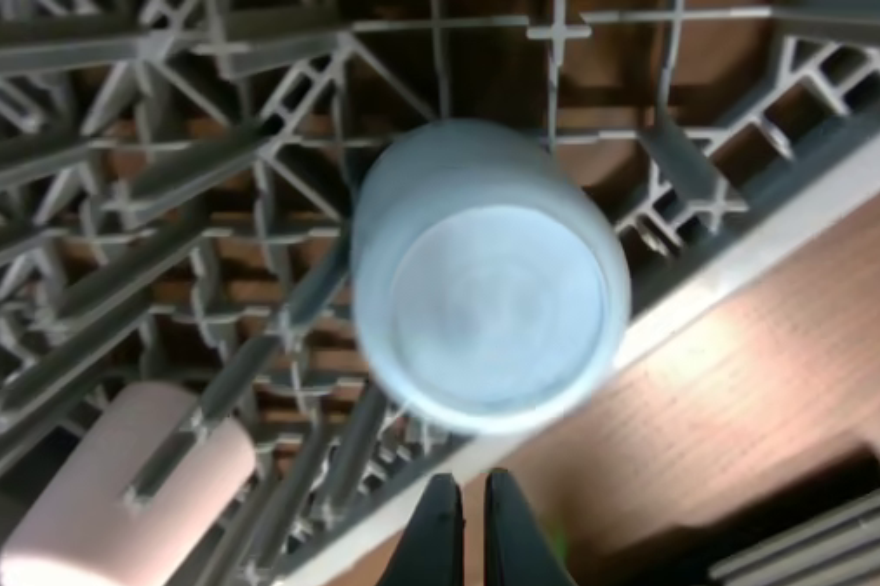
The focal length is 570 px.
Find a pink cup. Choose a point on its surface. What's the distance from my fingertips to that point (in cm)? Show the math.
Where the fingertips would meet: pixel (473, 517), depth: about 9.5 cm
Pink cup: pixel (115, 505), depth: about 22.2 cm
Forward = object depth - fingertip depth = 22.2 - 9.5 = 12.7 cm
Right of the fingertips: about -14.2 cm
Down from the fingertips: about 4.2 cm
Distance = sqrt(forward^2 + right^2 + down^2) = sqrt(12.7^2 + (-14.2)^2 + 4.2^2) = 19.5 cm
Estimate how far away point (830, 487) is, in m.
0.28
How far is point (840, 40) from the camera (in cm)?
15.8
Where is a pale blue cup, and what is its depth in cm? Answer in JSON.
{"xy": [489, 277], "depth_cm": 12.3}
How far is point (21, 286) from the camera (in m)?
0.27
